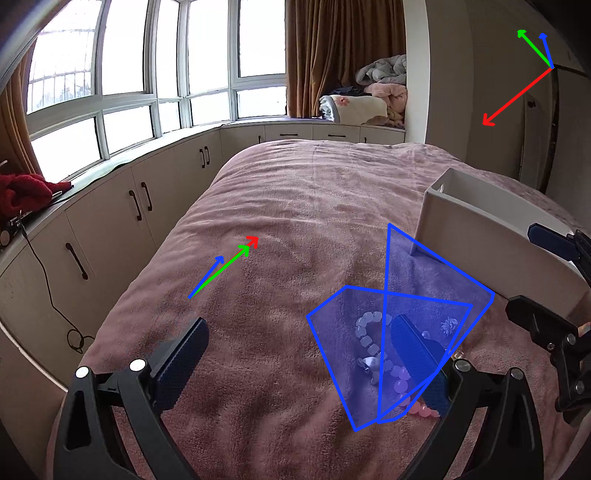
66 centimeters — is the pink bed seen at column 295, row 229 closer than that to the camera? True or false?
true
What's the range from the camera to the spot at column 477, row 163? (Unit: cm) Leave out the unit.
123.8
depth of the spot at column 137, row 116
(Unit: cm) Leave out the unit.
121.4
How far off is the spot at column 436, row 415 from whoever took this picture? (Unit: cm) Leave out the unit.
12.6
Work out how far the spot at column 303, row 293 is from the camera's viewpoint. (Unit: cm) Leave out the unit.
23.0
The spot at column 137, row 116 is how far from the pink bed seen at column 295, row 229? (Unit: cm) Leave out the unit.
190.2
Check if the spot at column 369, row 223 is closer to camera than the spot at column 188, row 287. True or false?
false
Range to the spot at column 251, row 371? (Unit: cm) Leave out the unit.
16.2
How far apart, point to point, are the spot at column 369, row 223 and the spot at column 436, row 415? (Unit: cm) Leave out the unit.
27.8
